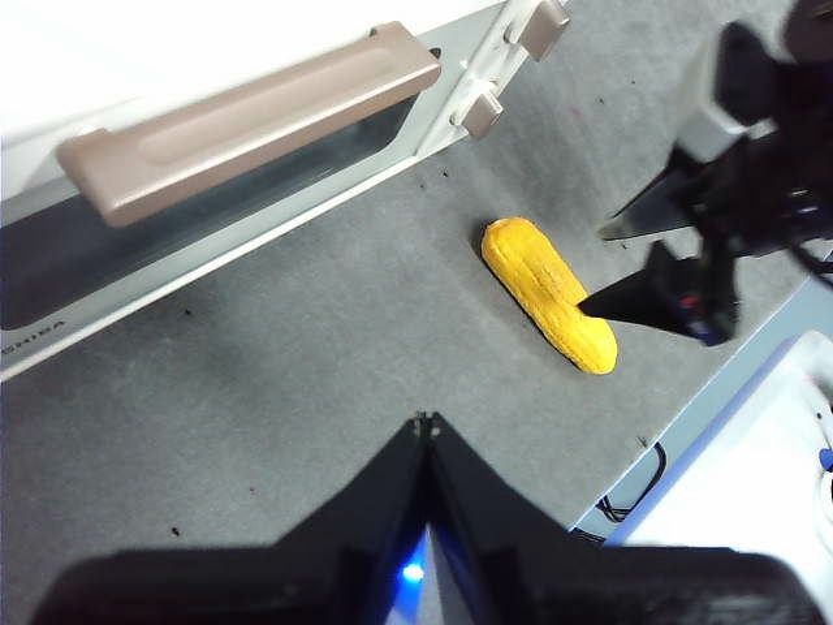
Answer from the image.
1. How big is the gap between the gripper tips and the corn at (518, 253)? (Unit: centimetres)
31.0 cm
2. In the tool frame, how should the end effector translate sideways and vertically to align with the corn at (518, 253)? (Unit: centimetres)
6.4 cm right; 3.5 cm down
